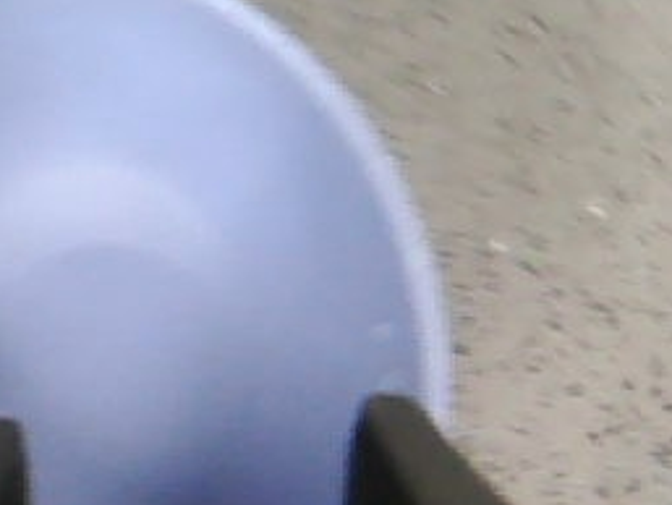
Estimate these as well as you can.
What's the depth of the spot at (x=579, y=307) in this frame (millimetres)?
Roughly 266 mm.

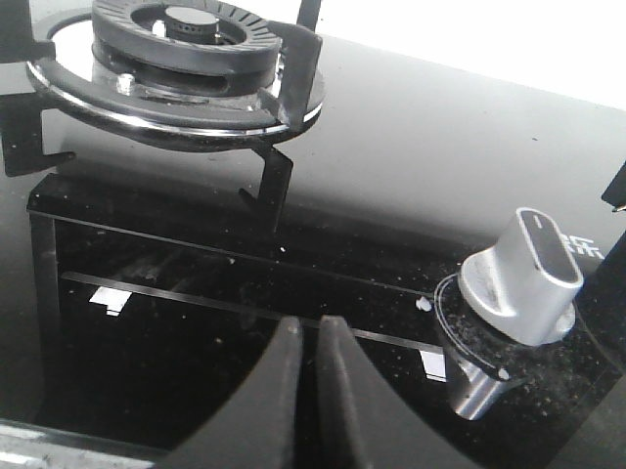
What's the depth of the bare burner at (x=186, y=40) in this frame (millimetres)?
Roughly 296 mm.

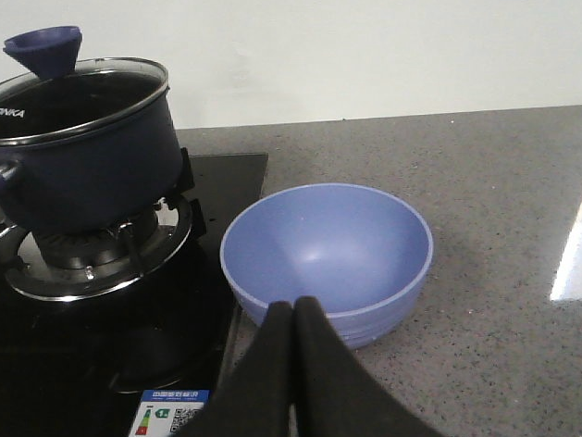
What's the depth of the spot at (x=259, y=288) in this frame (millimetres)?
Roughly 359 mm.

